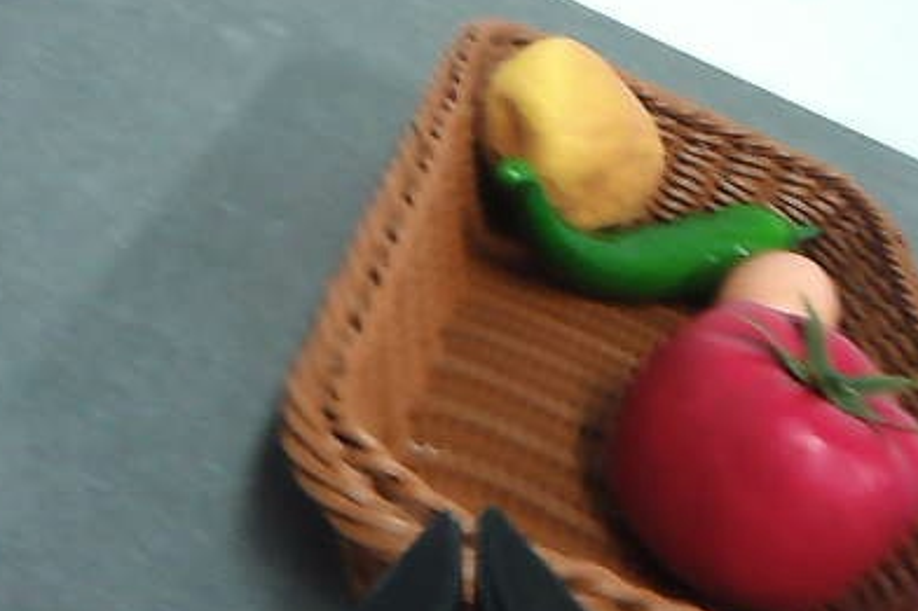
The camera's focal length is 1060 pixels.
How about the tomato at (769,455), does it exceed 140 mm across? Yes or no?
no
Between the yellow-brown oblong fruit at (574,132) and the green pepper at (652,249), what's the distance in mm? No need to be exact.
About 62 mm.
